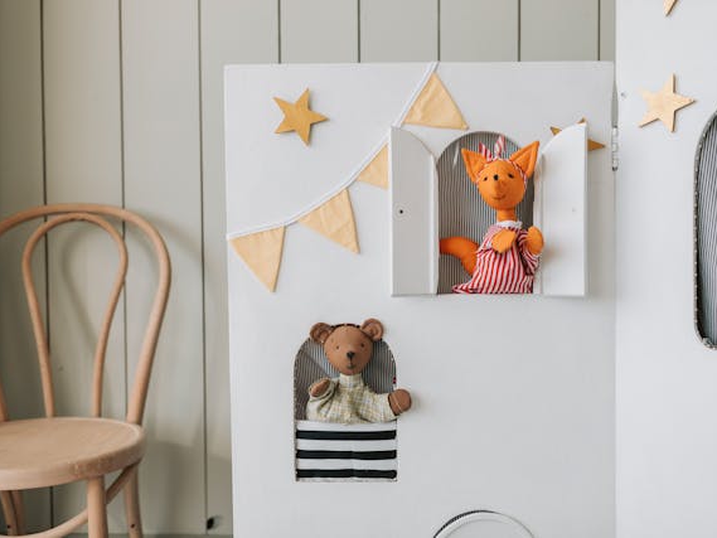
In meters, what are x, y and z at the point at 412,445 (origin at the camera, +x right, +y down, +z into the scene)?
(0.09, 0.31, 1.11)

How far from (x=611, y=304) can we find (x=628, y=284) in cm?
5

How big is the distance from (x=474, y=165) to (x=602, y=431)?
1.68 feet

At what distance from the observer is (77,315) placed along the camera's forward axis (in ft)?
4.92

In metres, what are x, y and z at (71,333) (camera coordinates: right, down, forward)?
(-0.68, 0.15, 1.50)

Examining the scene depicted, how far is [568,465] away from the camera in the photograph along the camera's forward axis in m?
1.11

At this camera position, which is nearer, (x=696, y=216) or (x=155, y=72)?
(x=696, y=216)

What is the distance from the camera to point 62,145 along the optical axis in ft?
4.89

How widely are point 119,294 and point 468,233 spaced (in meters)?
0.77

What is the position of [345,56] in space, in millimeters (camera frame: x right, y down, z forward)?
(-29, -486, 1450)

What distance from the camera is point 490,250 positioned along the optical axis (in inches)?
41.7

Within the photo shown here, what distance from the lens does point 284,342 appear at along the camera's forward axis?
1.12 metres

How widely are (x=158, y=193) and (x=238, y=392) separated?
589 mm

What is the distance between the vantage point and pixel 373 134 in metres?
1.10

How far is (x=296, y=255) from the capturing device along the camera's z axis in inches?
43.8

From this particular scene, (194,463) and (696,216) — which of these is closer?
(696,216)

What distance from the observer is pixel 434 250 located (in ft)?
3.51

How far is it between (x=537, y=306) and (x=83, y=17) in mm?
1213

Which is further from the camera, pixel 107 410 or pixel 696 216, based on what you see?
pixel 107 410

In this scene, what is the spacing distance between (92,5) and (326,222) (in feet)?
2.83

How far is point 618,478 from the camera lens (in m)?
1.10
